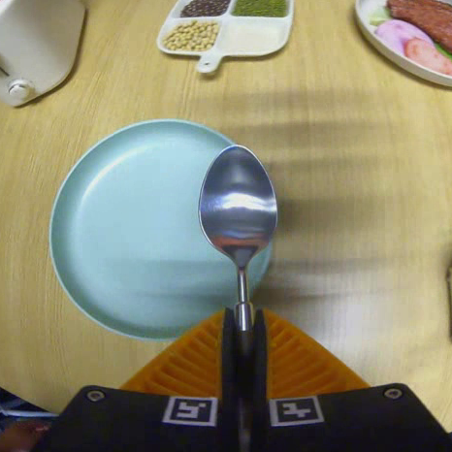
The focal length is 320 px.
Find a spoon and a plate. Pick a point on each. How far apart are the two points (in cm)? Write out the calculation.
Spoon: pixel (235, 195), depth ≈ 15.4 cm
Plate: pixel (145, 275), depth ≈ 26.0 cm
Difference across the image ≈ 12.0 cm
Depth difference = 26.0 - 15.4 = 10.6 cm
Straight-line distance = √(difference across the image² + depth difference²) = √(12.0² + 10.6²) = 16.0 cm
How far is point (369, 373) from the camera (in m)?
0.214
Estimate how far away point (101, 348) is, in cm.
24.8
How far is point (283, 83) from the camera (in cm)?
32.0
